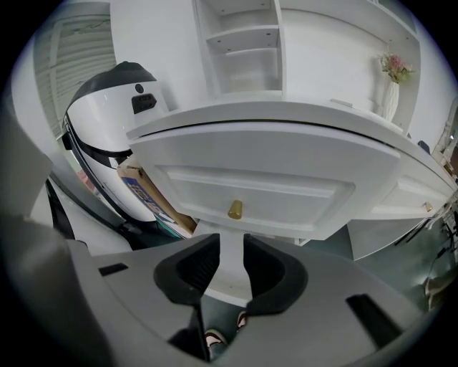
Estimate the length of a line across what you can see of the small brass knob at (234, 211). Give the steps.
True span ≈ 2.7 cm
Opposite edges: (234, 219), (236, 200)
Span in the image = sqrt((236 - 234)^2 + (219 - 200)^2) = 19 px
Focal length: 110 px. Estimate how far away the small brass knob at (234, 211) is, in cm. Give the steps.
Depth = focal length * true span / span in the image = 110 * 2.7 / 19 = 15.6 cm
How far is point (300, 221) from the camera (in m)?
0.16
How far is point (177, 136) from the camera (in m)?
0.11
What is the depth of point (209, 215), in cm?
22.9
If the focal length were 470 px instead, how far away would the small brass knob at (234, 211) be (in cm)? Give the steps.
Depth = focal length * true span / span in the image = 470 * 2.7 / 19 = 66.8 cm
